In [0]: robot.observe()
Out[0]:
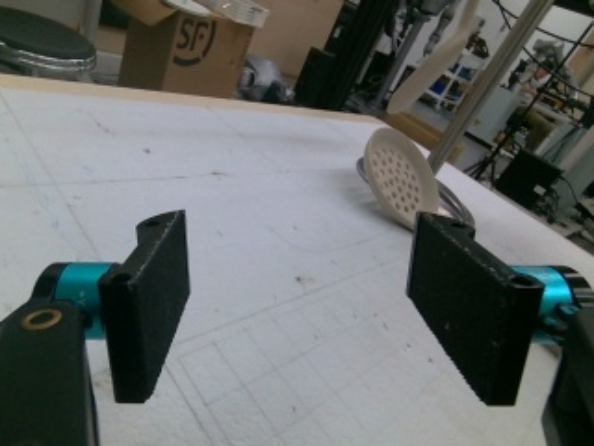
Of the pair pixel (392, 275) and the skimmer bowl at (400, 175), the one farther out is the skimmer bowl at (400, 175).
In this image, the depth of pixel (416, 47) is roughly 362cm.
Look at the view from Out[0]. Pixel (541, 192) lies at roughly 290cm from the camera.
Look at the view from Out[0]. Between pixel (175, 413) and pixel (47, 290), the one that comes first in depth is pixel (47, 290).
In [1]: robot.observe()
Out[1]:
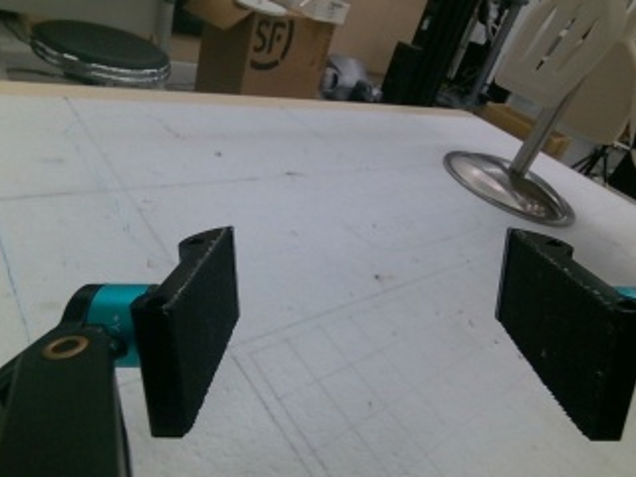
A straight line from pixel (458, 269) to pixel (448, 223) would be 6cm long.
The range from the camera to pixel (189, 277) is 8cm.
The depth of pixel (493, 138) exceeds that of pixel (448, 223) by 28cm.
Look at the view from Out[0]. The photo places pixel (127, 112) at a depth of 34cm.
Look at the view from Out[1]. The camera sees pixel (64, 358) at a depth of 6cm.
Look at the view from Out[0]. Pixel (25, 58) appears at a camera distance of 91cm.
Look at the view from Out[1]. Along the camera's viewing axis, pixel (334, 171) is 36cm out.
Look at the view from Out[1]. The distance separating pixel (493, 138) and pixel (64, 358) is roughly 66cm.
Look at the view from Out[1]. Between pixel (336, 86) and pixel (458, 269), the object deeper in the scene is pixel (336, 86).
